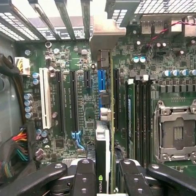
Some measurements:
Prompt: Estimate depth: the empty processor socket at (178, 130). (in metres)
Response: about 0.246 m

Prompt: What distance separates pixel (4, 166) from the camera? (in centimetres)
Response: about 17.1 cm

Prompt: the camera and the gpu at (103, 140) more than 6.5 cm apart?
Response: yes

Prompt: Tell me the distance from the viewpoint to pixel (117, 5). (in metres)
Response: about 0.134 m

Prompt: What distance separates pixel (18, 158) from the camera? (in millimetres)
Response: about 201 mm

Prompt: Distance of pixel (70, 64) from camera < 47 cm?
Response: yes

